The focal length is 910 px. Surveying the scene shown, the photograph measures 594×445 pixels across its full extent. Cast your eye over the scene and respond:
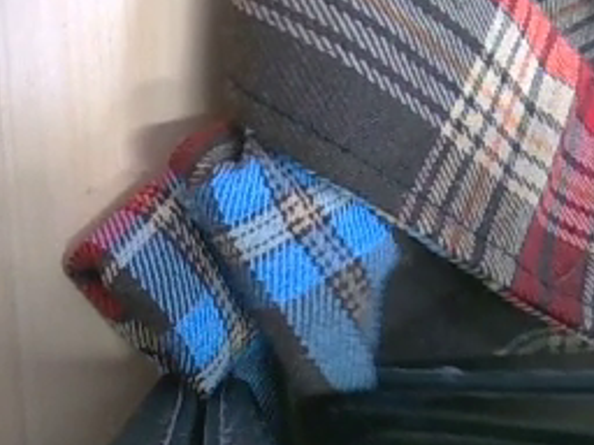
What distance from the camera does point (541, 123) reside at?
147mm

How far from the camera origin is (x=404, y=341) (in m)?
0.134

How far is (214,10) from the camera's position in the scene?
14.2 centimetres

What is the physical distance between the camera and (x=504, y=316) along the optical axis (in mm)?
145

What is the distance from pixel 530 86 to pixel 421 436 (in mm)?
59

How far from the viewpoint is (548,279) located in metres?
0.146

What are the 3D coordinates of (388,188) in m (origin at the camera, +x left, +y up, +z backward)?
(-0.013, 0.004, -0.128)

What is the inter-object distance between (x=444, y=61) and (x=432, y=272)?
0.099 feet

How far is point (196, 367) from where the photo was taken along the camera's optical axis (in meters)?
0.120

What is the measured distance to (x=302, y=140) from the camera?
0.125 meters

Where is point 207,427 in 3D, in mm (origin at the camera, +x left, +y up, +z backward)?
(11, -26, -114)

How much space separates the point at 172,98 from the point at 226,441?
56mm

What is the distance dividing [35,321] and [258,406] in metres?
0.034

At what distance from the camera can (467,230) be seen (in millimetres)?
135

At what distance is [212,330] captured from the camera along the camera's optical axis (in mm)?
121

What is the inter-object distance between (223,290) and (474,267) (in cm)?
3.8

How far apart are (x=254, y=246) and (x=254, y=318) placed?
10 mm

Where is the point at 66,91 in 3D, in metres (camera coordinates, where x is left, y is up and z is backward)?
(0.032, 0.018, -0.125)
